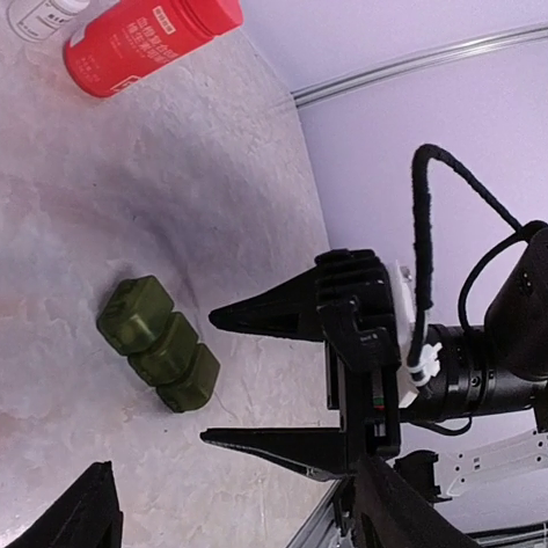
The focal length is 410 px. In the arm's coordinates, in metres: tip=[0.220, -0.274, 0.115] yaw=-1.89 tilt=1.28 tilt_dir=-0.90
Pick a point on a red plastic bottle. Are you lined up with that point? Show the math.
Red plastic bottle: at (139, 35)
Going straight down, the gripper lands at: (5, 461)
Offset right in the picture ≈ -0.017 m (measured in the arm's xy plane; from this camera angle, the point appears right of the landing spot)
Offset up in the picture ≈ 0.219 m
Picture right, in the arm's axes = (cos(yaw), sin(yaw)) = (cos(-1.89), sin(-1.89)) = (-0.314, -0.949)
Picture up, in the arm's axes = (-sin(yaw), cos(yaw)) = (0.949, -0.314)
Move = offset right * picture right + offset up * picture up = -0.017 * (-0.314, -0.949) + 0.219 * (0.949, -0.314) = (0.213, -0.053) m
New position = tip + move = (0.220, -0.274) + (0.213, -0.053) = (0.433, -0.327) m
Length of the move = sqrt(0.213^2 + (-0.053)^2) = 0.219 m
Lined up (within 0.02 m)? 0.219 >= 0.02, so no
